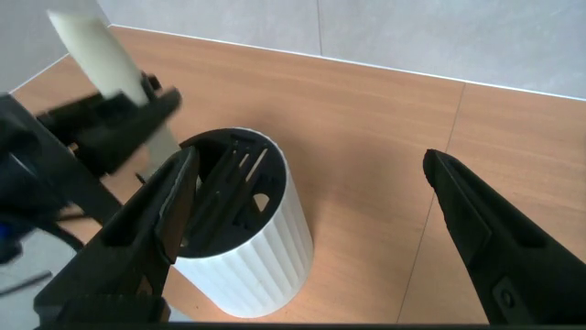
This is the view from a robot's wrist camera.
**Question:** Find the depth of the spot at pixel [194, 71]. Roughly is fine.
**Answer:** Roughly 0.82 meters.

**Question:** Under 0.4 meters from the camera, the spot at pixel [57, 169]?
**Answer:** Yes.

